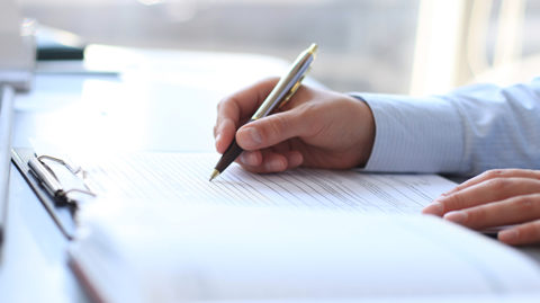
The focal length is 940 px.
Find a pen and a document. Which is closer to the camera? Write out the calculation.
Pen: pixel (272, 103), depth ≈ 82.4 cm
Document: pixel (258, 186), depth ≈ 74.1 cm
Depths: 74.1 < 82.4
Closer to the camera: document
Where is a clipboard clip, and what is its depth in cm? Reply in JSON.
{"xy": [55, 180], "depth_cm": 68.3}
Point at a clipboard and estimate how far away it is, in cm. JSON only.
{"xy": [48, 192], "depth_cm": 67.6}
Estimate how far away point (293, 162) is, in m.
0.806
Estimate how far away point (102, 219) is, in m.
0.553
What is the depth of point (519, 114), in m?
0.868
